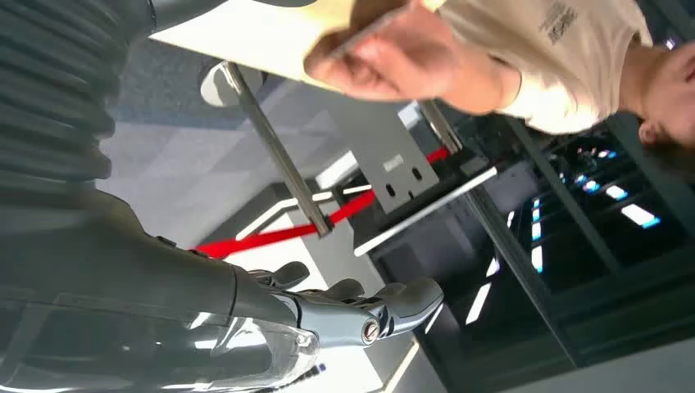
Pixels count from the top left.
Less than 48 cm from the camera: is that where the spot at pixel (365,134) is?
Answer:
nope
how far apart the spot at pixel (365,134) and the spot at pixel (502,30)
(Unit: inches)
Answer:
24.1 in
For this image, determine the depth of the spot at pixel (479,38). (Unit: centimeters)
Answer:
61.9 cm
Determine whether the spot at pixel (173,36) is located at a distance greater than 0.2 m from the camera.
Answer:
yep
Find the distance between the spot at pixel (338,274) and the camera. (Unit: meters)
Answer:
3.135 m
